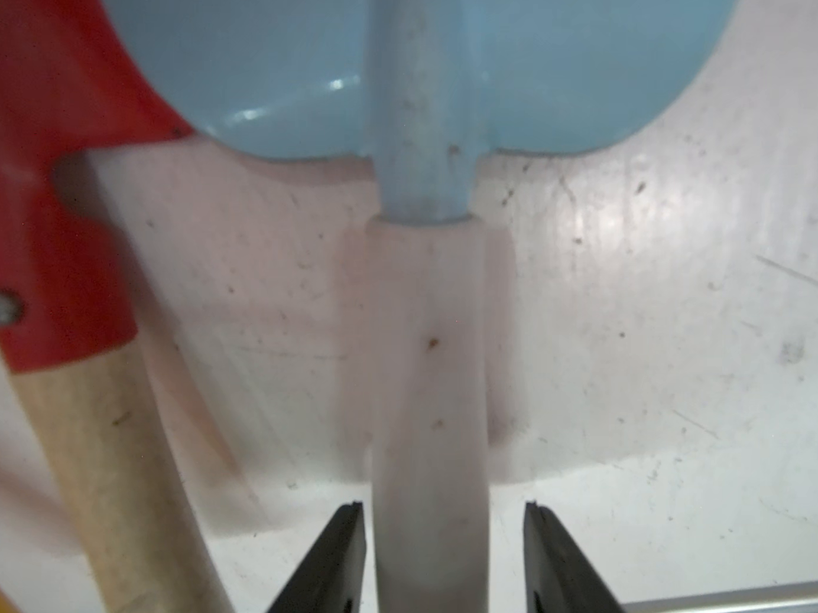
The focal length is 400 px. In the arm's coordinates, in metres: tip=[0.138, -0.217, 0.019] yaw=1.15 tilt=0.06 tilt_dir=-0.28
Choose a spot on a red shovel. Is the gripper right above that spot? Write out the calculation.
Red shovel: pixel (7, 83)
Spot straight below the gripper: (440, 529)
Offset right in the image: about -0.057 m
Offset up in the image: about 0.089 m
Image right, in the arm's axes = (cos(yaw), sin(yaw)) = (cos(1.15), sin(1.15)) = (0.408, 0.913)
Image up, in the arm's axes = (-sin(yaw), cos(yaw)) = (-0.913, 0.408)
Move = offset right * image right + offset up * image up = -0.057 * (0.408, 0.913) + 0.089 * (-0.913, 0.408) = (-0.105, -0.016) m
Goal = tip + move = (0.138, -0.217) + (-0.105, -0.016) = (0.033, -0.233) m
Length of the move = sqrt((-0.105)^2 + (-0.016)^2) = 0.106 m
Lined up (within 0.02 m)? 0.106 >= 0.02, so no
